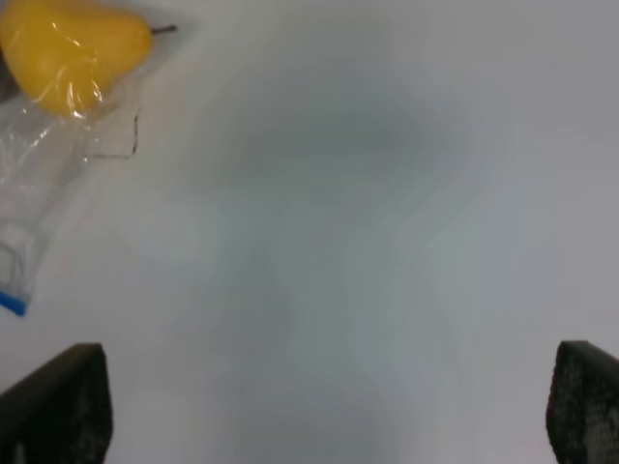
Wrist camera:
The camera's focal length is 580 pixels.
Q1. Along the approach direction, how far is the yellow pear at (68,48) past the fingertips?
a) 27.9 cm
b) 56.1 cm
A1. a

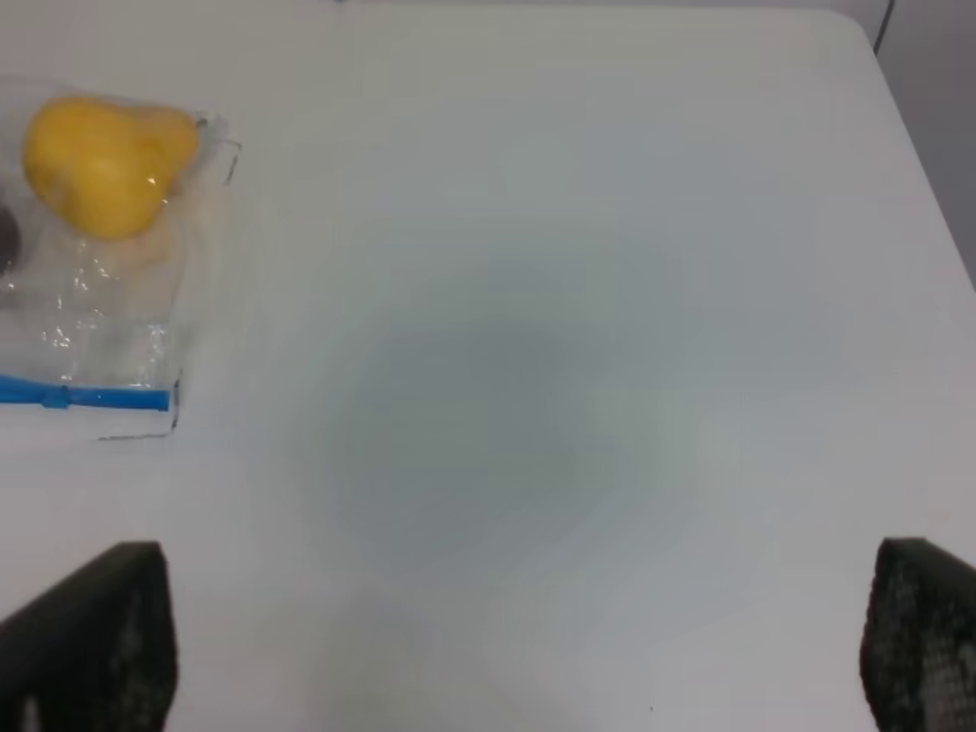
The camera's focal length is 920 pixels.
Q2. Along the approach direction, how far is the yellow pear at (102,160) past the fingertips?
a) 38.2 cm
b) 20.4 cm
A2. a

